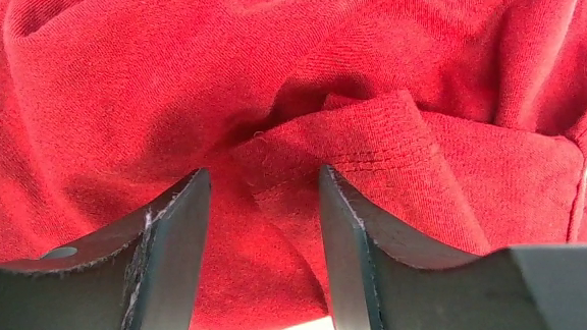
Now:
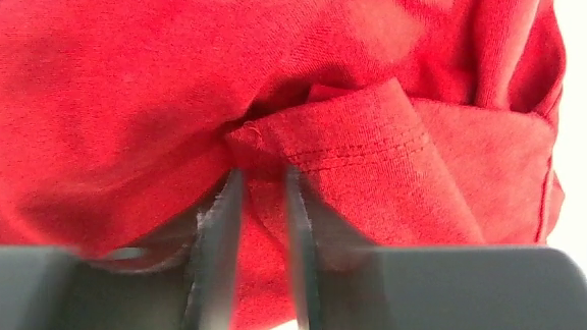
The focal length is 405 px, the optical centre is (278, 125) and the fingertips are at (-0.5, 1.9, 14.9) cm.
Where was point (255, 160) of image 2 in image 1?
[264, 162]
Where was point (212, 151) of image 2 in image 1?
[234, 151]
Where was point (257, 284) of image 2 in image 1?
[273, 285]
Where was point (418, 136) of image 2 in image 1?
[426, 146]
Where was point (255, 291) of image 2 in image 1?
[271, 292]
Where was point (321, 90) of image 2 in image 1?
[335, 99]
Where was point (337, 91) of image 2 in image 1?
[350, 100]
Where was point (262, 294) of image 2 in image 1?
[278, 295]
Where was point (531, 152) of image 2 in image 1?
[553, 175]
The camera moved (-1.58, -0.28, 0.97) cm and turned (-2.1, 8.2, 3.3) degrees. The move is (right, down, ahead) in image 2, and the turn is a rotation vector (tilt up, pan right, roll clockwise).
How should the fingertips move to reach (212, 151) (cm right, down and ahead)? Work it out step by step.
Same point in image 1: (234, 151)
Lens distortion: small
Without the rotation = (234, 151) rotated by (2.1, -8.2, -3.3) degrees = (175, 141)
Parallax in x = 175 − 212 = -37 px
Pixels from centre = 175 − 278 = -103 px
Depth = (focal length × move right − pixels from centre × move ahead) ÷ parallax = (405 × (-1.58) − (-103) × 0.97) ÷ (-37) = (-639.9 − (-99.91)) ÷ (-37) = -539.99 ÷ (-37) = 14.6 cm
Right of the camera = (x − centre x) × depth ÷ focal length = (212 − 278) × 14.6 ÷ 405 = -2.4 cm
Down from the camera = (y − centre y) × depth ÷ focal length = (151 − 125) × 14.6 ÷ 405 = 0.9 cm
Offset = (right, down, depth) − fingertips = (-2.4, 0.9, 14.6) − (-0.5, 1.9, 14.9) = (-1.9, -1.0, -0.3) cm
Would closing now pinch that exact spot? maybe
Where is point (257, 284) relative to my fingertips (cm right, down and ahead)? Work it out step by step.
Same point in image 1: (273, 285)
Lens distortion: small
Without the rotation = (273, 285) rotated by (2.1, -8.2, -3.3) degrees = (224, 271)
Parallax in x = 224 − 257 = -33 px
Pixels from centre = 224 − 278 = -54 px
Depth = (focal length × move right − pixels from centre × move ahead) ÷ parallax = (405 × (-1.58) − (-54) × 0.97) ÷ (-33) = (-639.9 − (-52.38)) ÷ (-33) = -587.52 ÷ (-33) = 17.8 cm
Right of the camera = (x − centre x) × depth ÷ focal length = (257 − 278) × 17.8 ÷ 405 = -0.9 cm
Down from the camera = (y − centre y) × depth ÷ focal length = (284 − 125) × 17.8 ÷ 405 = 7.0 cm
Offset = (right, down, depth) − fingertips = (-0.9, 7.0, 17.8) − (-0.5, 1.9, 14.9) = (-0.4, 5.1, 2.9) cm
Would closing now pinch that exact spot? no
